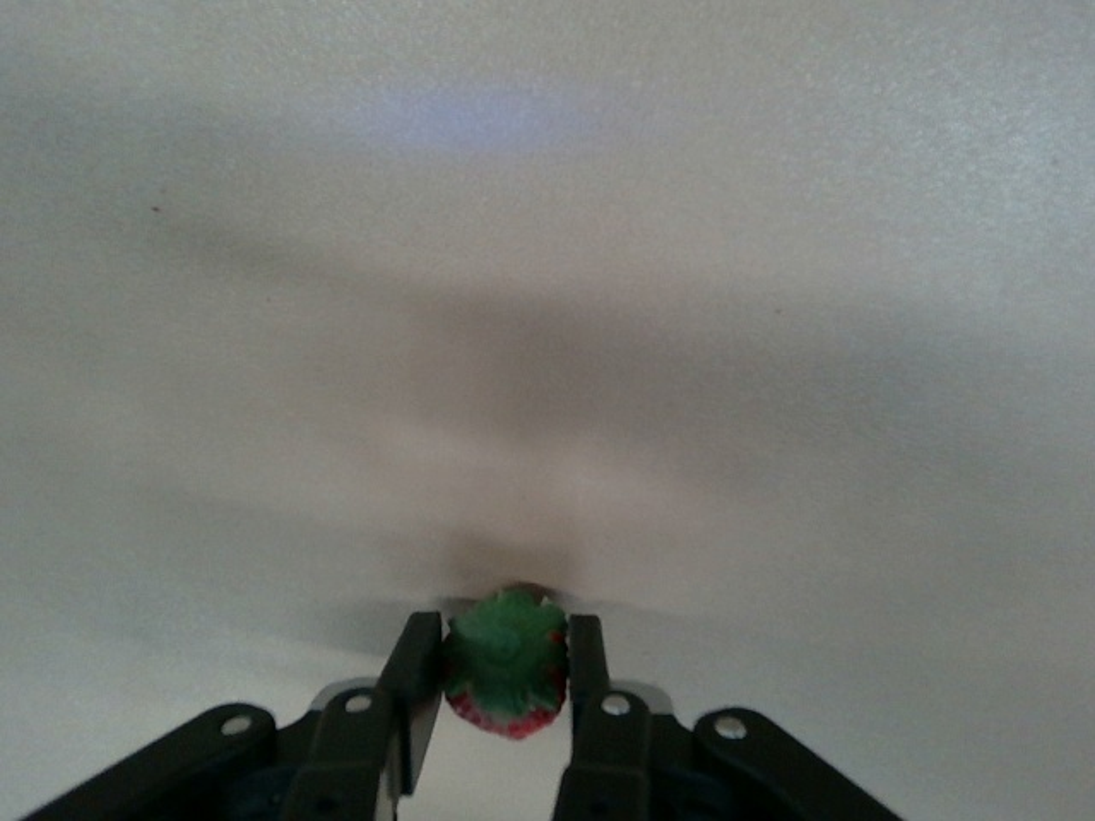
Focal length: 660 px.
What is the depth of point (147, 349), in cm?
13.6
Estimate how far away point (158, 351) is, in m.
0.136
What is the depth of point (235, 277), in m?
0.131
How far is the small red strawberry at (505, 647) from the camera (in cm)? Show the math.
Physical size ≈ 3.1 cm
Opposite edges: (505, 590), (505, 736)
Size in the image = 736 - 590 = 146 px
Distance from the camera = focal length * physical size / size in the image = 660 * 3.1 / 146 = 14.0 cm
